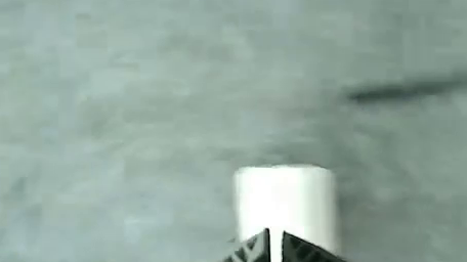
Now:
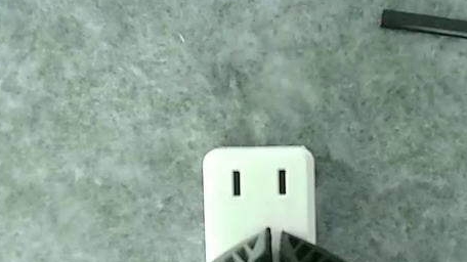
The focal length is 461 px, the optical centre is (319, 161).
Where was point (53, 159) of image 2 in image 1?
[207, 135]
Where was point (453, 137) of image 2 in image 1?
out of view
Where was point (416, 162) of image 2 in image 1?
[460, 177]
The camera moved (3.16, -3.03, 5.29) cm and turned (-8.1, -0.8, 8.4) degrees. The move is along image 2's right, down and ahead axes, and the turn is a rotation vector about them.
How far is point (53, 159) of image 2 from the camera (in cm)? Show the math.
In image 1: (207, 135)
Lens distortion: small
Without the rotation = (207, 135) rotated by (8.1, 0.8, -8.4) degrees = (205, 86)
Parallax in x = 205 − 53 = 152 px
Pixels from centre = 205 − 319 = -114 px
Depth = (focal length × move right − pixels from centre × move ahead) ÷ parallax = (461 × 3.16 − (-114) × 5.29) ÷ 152 = (1456.76 − (-603.06)) ÷ 152 = 2059.82 ÷ 152 = 13.6 cm
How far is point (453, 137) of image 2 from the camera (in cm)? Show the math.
In image 1: out of view, so can't triangulate
Depth ≈ 14.5 cm
